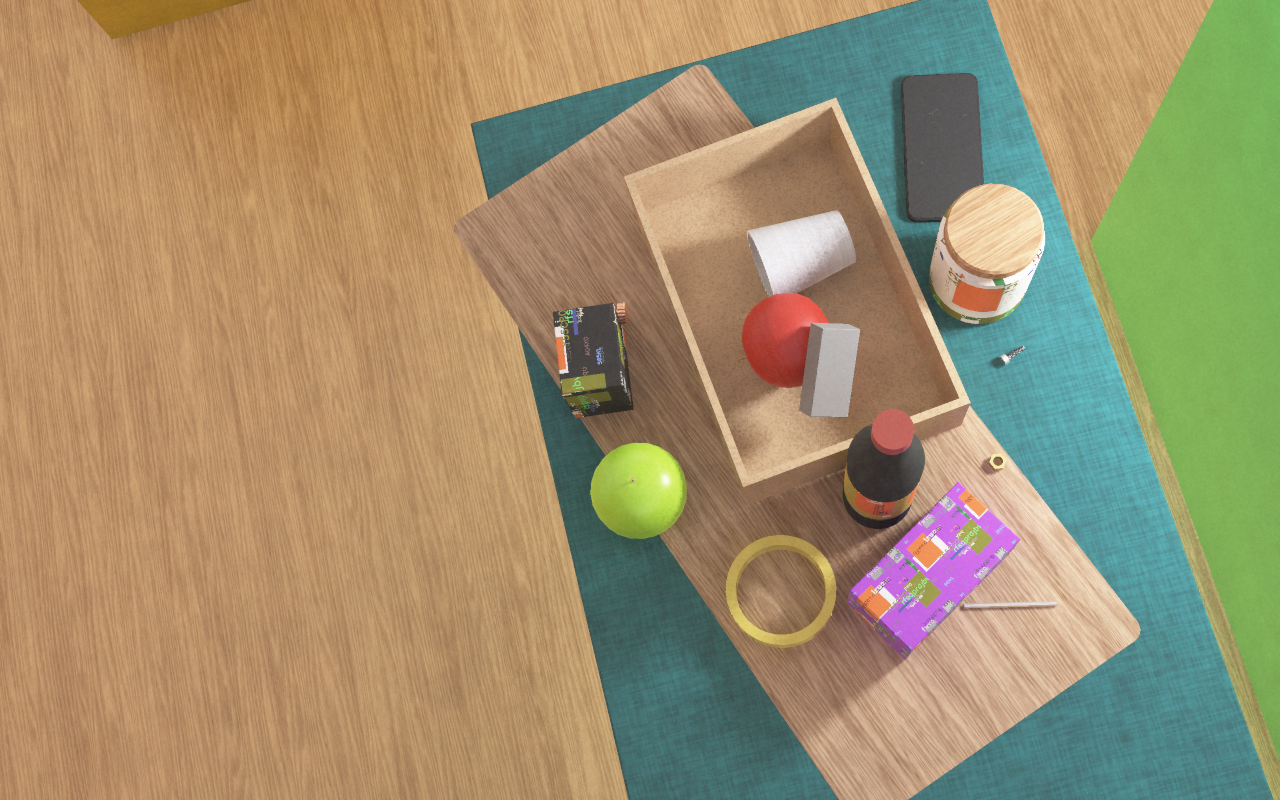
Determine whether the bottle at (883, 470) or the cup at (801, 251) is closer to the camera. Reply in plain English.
In the comparison between the bottle at (883, 470) and the cup at (801, 251), the closer to the camera is the bottle.
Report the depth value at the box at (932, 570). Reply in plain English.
Looking through the camera, the box at (932, 570) is about 1.18 meters away.
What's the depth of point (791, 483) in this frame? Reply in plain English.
Point (791, 483) is at a depth of 1.26 meters.
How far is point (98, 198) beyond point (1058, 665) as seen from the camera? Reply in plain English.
The front-to-back separation from point (1058, 665) back to point (98, 198) is 1.22 meters.
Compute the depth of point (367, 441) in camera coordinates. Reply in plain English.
From the lens, point (367, 441) is about 2.28 meters away.
